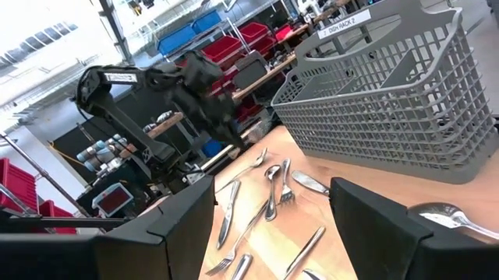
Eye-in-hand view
- Treating the image as a 2D array with row 0 at the bottom, is the fork seen at <224, 264> in a lower-numbered row than the knife seen at <228, 218>?
- Yes.
- Should the photographer's focus distance for the knife seen at <228, 218> be set nearer or farther compared with that for the slim utensil handle seen at <309, 246>?
- Farther.
- Which direction, left or right as seen in the image, should the fork seen at <224, 264> be nudged to get it closer to the slim utensil handle seen at <309, 246>?
- Right.
- If the slim utensil handle seen at <309, 246> were pushed directly away from the knife seen at <228, 218>, would it move to the right or left in the image?
- Right.
- Suppose the left side of the image were blacked out. Would the part of the basket seen at <380, 106> be hidden?
- No.
- If I draw an arrow from the fork seen at <224, 264> to the gripper, does it point right or left?
- Right.
